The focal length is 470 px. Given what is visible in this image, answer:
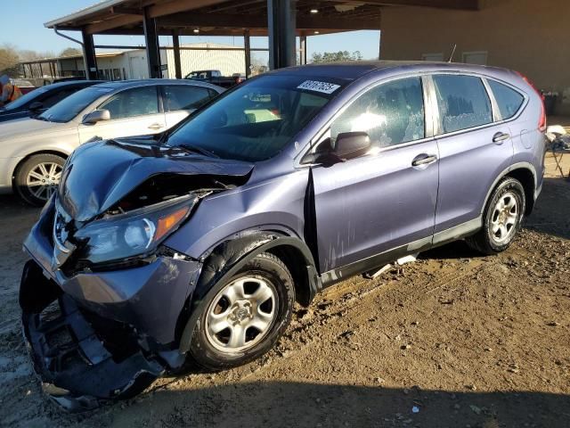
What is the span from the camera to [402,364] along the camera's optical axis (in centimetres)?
294

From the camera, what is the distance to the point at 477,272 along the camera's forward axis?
4184 mm

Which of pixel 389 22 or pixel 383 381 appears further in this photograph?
pixel 389 22

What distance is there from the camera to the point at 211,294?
8.36 ft

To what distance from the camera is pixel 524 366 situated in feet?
9.55

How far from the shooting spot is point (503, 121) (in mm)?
4172

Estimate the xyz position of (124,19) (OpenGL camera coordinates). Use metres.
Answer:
(-7.73, 9.35, -22.41)

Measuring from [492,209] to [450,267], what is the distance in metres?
0.66

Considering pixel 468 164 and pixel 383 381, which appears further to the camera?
pixel 468 164

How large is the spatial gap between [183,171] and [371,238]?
58.4 inches

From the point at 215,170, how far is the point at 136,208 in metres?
0.48

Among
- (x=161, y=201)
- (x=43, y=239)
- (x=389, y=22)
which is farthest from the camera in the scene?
(x=389, y=22)

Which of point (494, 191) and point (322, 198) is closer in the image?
point (322, 198)

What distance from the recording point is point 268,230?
2811 mm

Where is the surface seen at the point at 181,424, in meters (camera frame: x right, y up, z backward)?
(-0.55, -1.12, -2.48)

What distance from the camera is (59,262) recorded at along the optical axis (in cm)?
262

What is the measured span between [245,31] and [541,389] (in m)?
30.5

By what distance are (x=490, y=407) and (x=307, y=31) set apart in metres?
30.2

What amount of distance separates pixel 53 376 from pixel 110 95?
205 inches

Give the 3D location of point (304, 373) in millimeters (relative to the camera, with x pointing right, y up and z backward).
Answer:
(118, -977, -2865)

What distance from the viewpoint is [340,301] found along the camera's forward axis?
370 centimetres

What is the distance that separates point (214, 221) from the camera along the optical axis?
256 cm

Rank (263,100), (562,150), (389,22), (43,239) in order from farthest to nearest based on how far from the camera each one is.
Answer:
(389,22) > (562,150) > (263,100) > (43,239)
